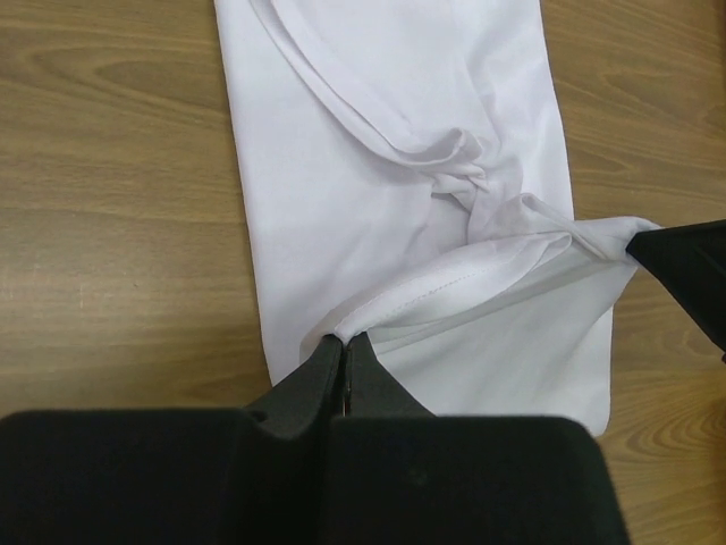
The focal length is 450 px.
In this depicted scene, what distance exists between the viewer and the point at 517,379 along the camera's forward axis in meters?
0.25

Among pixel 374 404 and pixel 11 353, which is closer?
pixel 374 404

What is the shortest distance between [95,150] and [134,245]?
0.04 m

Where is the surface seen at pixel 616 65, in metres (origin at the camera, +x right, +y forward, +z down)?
(0.204, 0.357, -0.173)

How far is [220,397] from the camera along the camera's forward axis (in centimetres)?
20.5

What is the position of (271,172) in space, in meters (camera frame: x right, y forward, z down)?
(-0.048, 0.226, -0.054)

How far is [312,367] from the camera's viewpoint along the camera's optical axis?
0.337ft

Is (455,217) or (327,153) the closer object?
(327,153)

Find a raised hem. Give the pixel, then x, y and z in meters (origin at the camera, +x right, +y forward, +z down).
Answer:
[477,285], at (0.041, 0.164, 0.003)

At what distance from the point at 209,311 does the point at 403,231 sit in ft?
0.37

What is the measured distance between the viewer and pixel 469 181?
266 mm

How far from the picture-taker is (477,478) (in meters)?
0.03

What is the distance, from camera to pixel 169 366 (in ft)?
0.65

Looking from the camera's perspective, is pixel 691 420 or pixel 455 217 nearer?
pixel 455 217

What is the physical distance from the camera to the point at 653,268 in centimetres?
23.4

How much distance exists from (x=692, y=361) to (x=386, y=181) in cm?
30.3

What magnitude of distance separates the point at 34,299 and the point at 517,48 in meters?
0.32

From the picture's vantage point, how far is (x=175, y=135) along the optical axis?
20.9 cm
